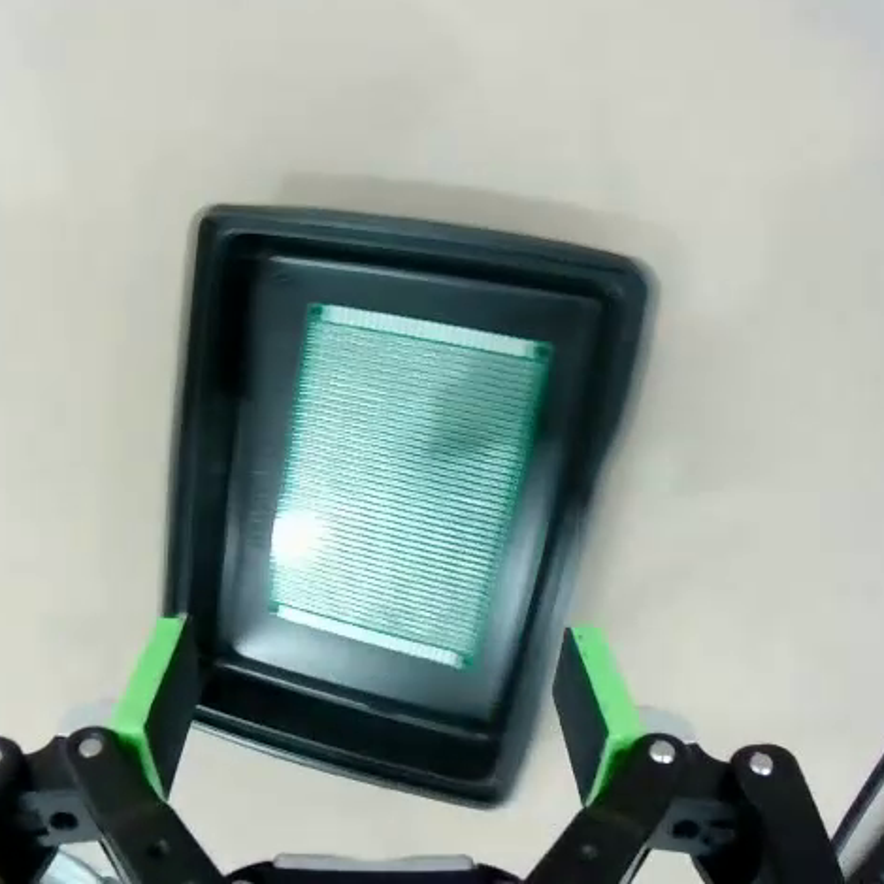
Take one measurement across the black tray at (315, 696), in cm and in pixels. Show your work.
Physical span ≈ 13.1 cm
Edge pixels: (174, 465), (577, 533)
Apparent span = √((577 - 174)² + (533 - 465)²) = 409 px
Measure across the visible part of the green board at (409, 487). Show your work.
Physical span ≈ 8.1 cm
Edge pixels: (285, 464), (513, 507)
Apparent span = √((513 - 285)² + (507 - 464)²) = 232 px
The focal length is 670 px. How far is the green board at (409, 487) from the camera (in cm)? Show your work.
Distance from the camera = focal length · physical span / apparent span = 670 · 8.1 / 232 = 23.4 cm
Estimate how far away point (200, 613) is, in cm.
24.3
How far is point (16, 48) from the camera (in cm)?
23.8
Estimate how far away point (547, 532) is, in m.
0.216
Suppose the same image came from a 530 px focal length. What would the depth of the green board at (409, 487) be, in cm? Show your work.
Distance from the camera = focal length · physical span / apparent span = 530 · 8.1 / 232 = 18.5 cm
